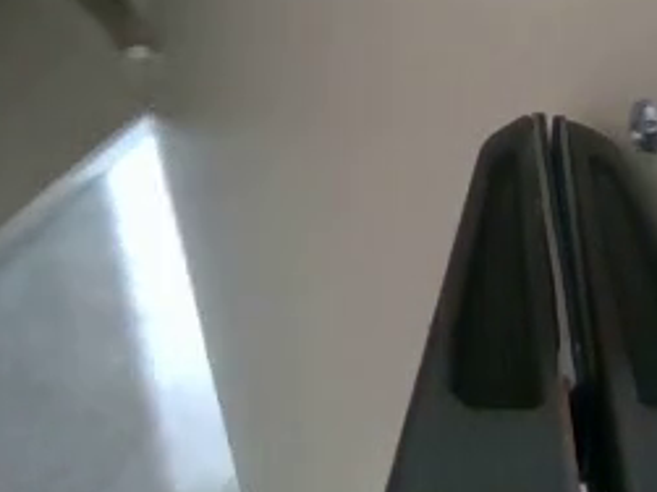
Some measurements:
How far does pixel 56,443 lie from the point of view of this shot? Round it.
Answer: around 75 centimeters
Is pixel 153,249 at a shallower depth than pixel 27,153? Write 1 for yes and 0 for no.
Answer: 0
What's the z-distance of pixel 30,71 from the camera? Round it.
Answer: around 63 centimeters
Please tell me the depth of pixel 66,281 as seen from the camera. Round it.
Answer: around 80 centimeters
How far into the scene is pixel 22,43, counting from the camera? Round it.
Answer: around 64 centimeters
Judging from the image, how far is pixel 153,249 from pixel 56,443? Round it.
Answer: around 18 centimeters
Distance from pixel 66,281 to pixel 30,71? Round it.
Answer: around 22 centimeters
